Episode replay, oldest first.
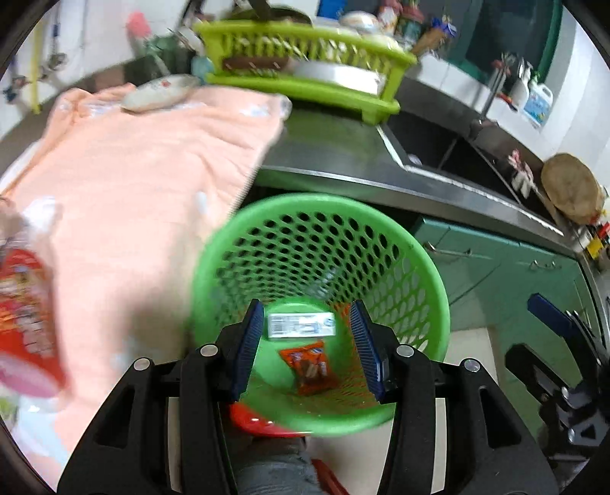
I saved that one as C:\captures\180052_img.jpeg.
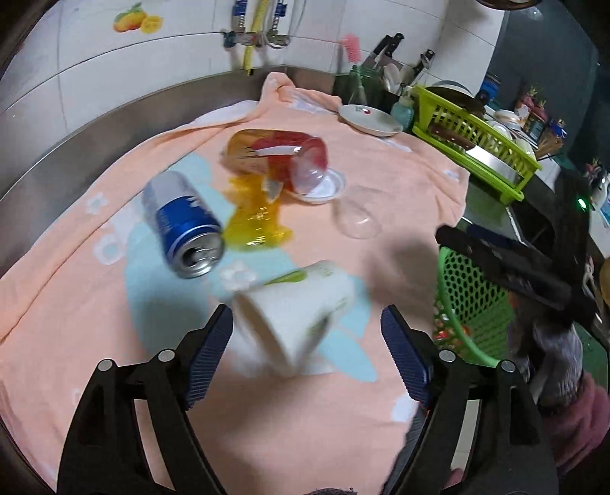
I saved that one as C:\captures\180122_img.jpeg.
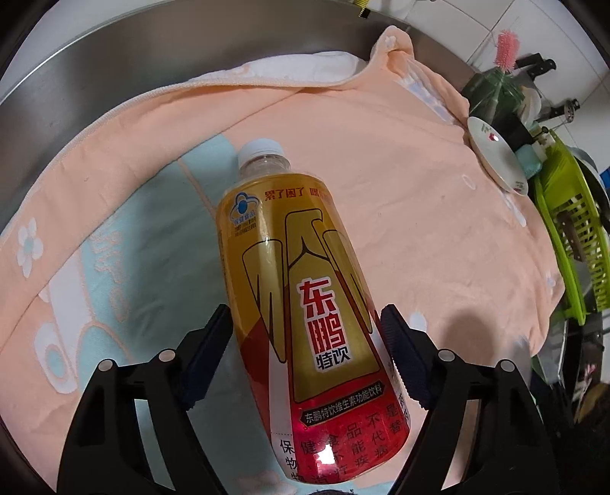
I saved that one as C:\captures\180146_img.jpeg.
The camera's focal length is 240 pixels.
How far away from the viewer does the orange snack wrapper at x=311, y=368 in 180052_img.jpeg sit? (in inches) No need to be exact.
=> 14 inches
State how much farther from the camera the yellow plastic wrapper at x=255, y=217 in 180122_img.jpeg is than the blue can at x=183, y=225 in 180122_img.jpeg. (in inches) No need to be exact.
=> 2 inches
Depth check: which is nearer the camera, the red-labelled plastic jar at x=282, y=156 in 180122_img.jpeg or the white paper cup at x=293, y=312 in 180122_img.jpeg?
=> The white paper cup
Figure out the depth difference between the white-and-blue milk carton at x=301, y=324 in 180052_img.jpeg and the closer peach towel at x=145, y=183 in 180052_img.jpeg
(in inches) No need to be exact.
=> 7 inches
